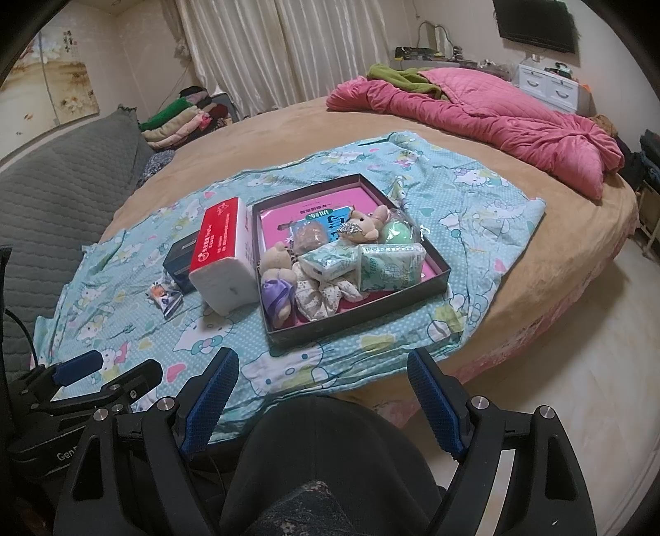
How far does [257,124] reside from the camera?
4.116ft

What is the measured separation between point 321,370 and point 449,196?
0.375 m

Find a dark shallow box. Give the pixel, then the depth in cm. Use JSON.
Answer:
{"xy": [359, 316], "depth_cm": 27.9}

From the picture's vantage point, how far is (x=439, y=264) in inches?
11.83

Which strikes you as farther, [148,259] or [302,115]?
[302,115]

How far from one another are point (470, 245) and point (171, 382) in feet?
1.515

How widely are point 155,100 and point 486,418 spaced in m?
3.070

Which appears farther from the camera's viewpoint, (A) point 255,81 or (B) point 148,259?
(A) point 255,81

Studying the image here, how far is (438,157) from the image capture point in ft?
1.719

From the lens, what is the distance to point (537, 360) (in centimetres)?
59.8

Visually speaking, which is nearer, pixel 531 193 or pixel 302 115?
pixel 531 193

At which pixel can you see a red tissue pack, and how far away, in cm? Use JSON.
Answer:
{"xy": [225, 252], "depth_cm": 29.8}

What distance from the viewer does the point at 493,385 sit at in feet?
1.971

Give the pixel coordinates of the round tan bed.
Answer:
(549, 256)

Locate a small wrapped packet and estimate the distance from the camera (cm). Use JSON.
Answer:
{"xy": [165, 295], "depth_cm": 37.8}

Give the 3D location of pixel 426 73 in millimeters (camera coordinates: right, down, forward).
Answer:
(495, -1025, 861)

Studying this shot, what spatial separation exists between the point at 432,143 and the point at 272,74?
252.5cm

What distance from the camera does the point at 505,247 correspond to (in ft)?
1.016

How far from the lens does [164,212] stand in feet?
2.168

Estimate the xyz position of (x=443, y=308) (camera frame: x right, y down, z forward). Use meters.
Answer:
(0.140, 0.031, 0.280)

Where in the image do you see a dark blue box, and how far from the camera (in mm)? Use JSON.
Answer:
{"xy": [180, 260], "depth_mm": 369}

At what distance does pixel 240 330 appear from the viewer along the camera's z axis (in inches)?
12.58
